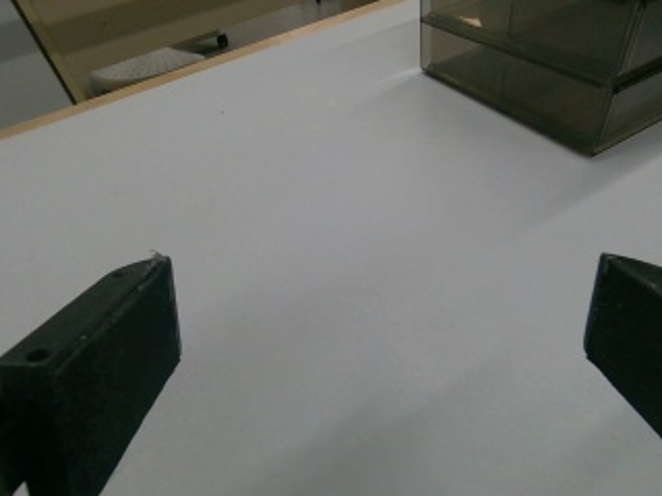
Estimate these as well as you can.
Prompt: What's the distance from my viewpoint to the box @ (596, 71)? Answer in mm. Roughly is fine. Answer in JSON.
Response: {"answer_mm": 190}

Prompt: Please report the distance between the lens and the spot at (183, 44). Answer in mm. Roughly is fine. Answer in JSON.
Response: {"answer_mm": 1925}

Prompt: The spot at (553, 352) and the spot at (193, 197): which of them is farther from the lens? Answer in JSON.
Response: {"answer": "spot at (193, 197)"}

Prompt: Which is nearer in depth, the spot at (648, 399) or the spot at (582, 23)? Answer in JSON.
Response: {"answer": "spot at (648, 399)"}

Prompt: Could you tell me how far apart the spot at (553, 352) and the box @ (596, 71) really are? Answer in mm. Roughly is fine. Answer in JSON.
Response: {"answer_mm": 125}

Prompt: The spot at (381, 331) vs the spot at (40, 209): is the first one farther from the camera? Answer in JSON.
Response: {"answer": false}

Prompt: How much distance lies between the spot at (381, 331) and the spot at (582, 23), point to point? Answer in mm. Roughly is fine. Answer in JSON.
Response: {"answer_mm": 154}

